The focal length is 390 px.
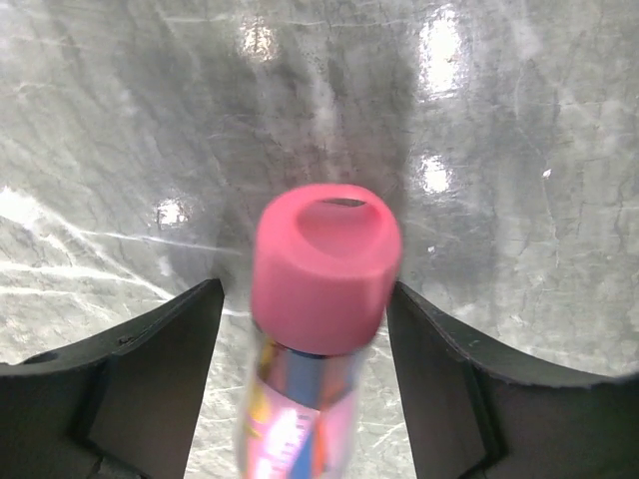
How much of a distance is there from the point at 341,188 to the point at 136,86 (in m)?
0.066

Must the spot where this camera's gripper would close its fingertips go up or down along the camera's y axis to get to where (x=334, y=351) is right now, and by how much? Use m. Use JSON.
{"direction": "down", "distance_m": 0.020}

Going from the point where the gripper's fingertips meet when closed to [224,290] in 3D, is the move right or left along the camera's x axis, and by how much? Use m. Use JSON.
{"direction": "left", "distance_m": 0.030}

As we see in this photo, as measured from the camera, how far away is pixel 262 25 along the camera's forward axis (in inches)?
3.95

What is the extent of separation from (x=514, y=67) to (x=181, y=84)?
92 millimetres

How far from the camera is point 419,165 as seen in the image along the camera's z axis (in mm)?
121

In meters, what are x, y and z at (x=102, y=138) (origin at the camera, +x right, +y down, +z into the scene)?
(-0.065, -0.031, 0.116)

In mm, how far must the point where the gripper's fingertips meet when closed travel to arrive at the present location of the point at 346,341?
28

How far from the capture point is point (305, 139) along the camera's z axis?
0.383 feet

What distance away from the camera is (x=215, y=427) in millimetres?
199

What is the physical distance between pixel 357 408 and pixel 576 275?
0.113 metres

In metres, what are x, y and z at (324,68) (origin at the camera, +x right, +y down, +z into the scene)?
(0.002, -0.047, 0.106)

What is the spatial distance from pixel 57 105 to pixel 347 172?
0.087 metres

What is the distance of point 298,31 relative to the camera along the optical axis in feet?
0.331

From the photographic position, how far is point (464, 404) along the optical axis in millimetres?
70

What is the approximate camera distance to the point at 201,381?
0.126m

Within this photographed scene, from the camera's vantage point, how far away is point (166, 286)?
0.485 ft

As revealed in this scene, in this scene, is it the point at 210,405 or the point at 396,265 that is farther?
the point at 210,405

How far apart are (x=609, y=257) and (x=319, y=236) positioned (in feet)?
0.353

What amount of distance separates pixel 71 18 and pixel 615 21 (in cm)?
14.0

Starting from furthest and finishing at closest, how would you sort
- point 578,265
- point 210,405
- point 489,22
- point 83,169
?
point 210,405 > point 578,265 > point 83,169 > point 489,22

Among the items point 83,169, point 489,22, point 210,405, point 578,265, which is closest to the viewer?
point 489,22

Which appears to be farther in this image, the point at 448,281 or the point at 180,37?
the point at 448,281

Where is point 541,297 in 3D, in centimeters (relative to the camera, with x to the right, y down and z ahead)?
(8.7, 2.2, 15.2)

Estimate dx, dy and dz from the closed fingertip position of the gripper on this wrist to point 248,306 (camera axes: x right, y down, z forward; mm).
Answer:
(-22, 8, 4)

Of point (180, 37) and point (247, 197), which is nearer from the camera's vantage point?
point (180, 37)

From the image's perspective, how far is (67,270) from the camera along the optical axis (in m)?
0.144
